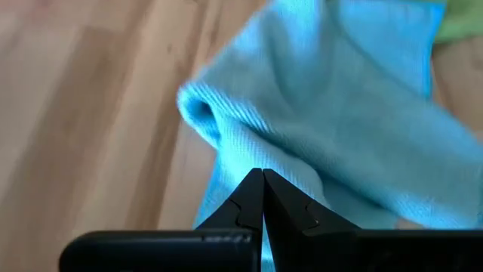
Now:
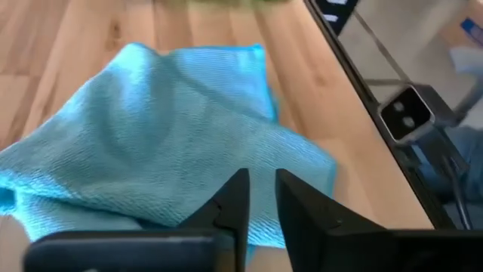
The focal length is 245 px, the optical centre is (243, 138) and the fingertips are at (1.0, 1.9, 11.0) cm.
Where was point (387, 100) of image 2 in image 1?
out of view
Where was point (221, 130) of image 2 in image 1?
[375, 95]
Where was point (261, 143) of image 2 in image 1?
[414, 118]
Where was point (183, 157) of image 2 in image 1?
[342, 114]
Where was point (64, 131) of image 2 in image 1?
[246, 64]
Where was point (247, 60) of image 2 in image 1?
[419, 21]
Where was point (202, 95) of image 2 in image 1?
[359, 55]
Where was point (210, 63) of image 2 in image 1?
[374, 19]
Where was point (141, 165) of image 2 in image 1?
[308, 113]
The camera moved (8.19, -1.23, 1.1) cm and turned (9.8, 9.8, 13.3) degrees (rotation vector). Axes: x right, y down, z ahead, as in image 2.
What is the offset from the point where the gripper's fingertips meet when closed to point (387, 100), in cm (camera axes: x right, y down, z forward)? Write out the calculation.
In image 1: out of view, so can't triangulate
Estimated depth ≈ 24.2 cm
Right of the camera ≈ 14.4 cm
Down from the camera ≈ -3.8 cm
Offset = (right, down, depth) − fingertips = (14.4, -3.8, 24.2) − (1.0, 1.9, 11.0) = (13.4, -5.7, 13.2) cm
Is that point where the fingertips would close? no
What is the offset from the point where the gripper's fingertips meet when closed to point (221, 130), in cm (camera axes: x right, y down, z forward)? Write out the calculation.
In image 1: (375, 95)
Lens distortion: small
Without the rotation = (375, 95) rotated by (-9.8, -9.8, -13.3) degrees = (316, 117)
Parallax in x = 316 − 221 = 95 px
Pixels from centre = 316 − 243 = 73 px
Depth = (focal length × move right − pixels from centre × move ahead) / parallax = (245 × 8.19 − 73 × 1.1) / 95 = (2006.55 − 80.3) / 95 = 1926.25 / 95 = 20.3 cm
Right of the camera = (x − centre x) × depth / focal length = (221 − 243) × 20.3 / 245 = -1.8 cm
Down from the camera = (y − centre y) × depth / focal length = (130 − 138) × 20.3 / 245 = -0.7 cm
Offset = (right, down, depth) − fingertips = (-1.8, -0.7, 20.3) − (1.0, 1.9, 11.0) = (-2.8, -2.6, 9.3) cm
Is that point where the fingertips would close? no
